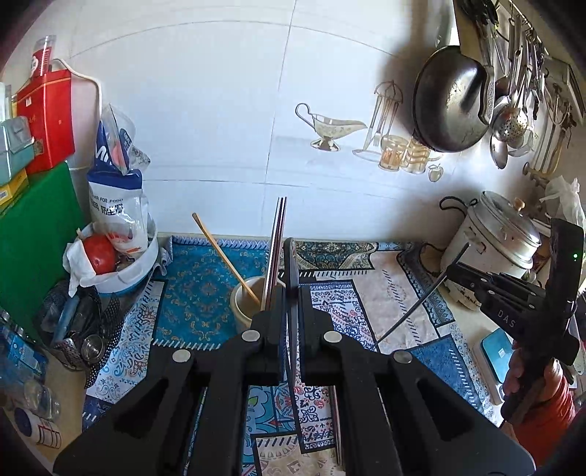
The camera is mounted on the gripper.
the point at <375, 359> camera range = 6.9 cm
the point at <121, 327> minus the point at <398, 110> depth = -8.8 cm
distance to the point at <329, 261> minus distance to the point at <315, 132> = 16.8 cm
